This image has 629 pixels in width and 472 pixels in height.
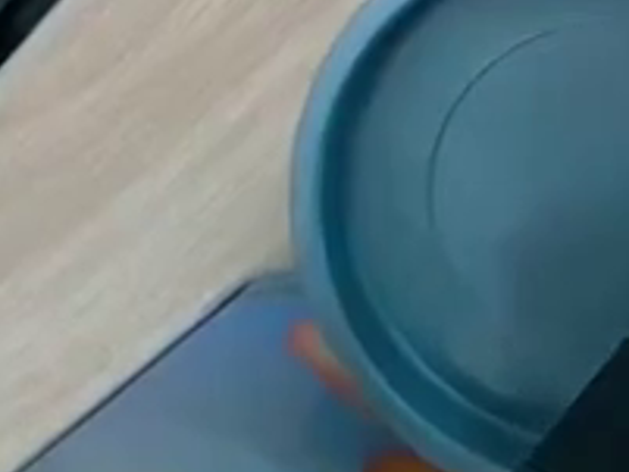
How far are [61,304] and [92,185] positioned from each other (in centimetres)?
2.4

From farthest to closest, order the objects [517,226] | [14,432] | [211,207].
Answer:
[14,432] → [211,207] → [517,226]

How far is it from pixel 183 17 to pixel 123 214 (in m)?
0.037

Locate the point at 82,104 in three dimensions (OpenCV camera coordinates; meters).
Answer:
(-0.037, -0.022, 0.185)

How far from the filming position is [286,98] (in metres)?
0.171

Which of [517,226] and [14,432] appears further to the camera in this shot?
[14,432]

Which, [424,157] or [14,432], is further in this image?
[14,432]

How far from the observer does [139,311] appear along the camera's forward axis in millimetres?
194

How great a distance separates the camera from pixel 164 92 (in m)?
0.178

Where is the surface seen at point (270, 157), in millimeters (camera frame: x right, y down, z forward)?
(-6, -13, 175)

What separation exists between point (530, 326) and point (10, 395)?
0.126 metres

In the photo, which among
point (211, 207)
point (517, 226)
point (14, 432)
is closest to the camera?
point (517, 226)

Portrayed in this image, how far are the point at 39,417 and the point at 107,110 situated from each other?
62 millimetres

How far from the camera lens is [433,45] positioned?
0.109 meters

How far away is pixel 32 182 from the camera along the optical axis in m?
0.193

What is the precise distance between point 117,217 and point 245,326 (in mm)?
41

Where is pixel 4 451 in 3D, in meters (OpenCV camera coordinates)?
(-0.056, 0.041, 0.214)

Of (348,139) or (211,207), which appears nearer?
(348,139)

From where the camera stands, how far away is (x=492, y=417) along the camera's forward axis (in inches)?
4.55

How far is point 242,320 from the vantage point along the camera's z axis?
0.163m

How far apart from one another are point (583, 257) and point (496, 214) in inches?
0.43

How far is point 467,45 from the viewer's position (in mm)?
108

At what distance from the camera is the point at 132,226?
188 mm
